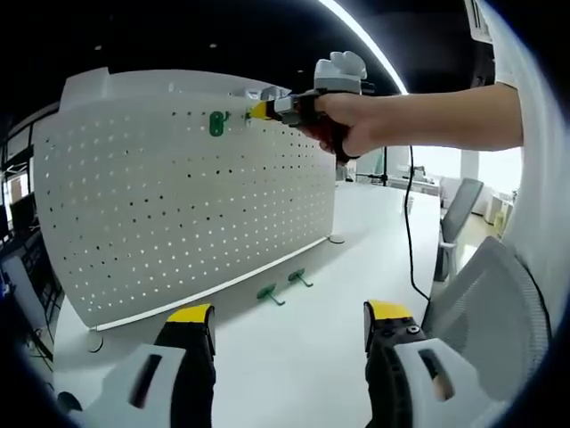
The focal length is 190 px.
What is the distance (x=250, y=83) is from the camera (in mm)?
2671

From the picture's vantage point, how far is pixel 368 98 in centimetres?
16.9

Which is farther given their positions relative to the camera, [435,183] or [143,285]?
[435,183]

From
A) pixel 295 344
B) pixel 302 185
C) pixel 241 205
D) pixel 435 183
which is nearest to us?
pixel 295 344

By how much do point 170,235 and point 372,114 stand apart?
0.332 m

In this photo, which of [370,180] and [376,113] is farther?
[370,180]

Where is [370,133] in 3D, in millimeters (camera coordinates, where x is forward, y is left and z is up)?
(184, -94, 96)

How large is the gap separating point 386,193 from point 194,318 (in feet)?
5.511

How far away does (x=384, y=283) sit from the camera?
0.359 m

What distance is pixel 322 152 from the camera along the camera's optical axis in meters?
0.492

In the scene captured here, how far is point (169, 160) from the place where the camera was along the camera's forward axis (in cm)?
23.8

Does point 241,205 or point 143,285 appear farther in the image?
point 241,205

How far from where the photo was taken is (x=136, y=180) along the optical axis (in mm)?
207

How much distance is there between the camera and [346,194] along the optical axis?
4.310ft

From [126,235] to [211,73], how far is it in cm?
316.1

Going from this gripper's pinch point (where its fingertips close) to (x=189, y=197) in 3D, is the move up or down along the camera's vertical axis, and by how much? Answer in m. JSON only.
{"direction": "up", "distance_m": 0.084}

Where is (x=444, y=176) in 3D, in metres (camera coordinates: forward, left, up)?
(3.811, -4.420, 1.170)

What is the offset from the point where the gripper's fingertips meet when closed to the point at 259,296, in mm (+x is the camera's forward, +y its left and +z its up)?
(209, 50, -98)

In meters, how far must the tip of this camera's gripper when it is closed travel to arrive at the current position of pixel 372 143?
0.184

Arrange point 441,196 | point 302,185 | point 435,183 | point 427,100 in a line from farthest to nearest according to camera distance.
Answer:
1. point 441,196
2. point 435,183
3. point 302,185
4. point 427,100

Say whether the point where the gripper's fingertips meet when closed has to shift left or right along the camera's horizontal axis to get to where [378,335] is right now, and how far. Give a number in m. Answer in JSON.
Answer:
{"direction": "right", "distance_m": 0.045}

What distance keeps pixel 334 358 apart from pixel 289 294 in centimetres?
16.2

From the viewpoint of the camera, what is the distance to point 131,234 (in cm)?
21.5

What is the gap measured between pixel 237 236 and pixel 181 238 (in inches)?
4.51

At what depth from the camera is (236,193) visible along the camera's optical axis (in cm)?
33.9

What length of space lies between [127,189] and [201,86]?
9.668 ft

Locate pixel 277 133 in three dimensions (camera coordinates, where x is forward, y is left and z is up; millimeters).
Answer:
(370, 21, 178)
